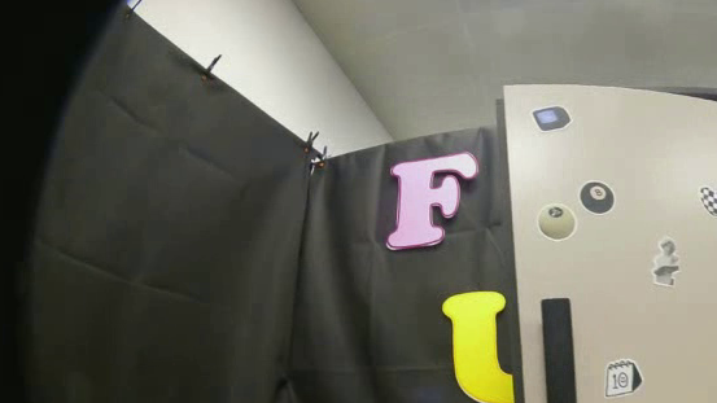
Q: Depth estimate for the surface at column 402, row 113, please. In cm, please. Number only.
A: 322.8
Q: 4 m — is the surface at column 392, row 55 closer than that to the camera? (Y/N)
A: Y.
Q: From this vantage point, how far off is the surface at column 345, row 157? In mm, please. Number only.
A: 1579
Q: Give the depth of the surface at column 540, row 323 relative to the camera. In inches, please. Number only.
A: 18.3
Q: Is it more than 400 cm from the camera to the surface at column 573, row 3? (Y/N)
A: N.
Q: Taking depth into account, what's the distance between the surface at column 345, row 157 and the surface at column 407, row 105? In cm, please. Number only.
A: 170.8
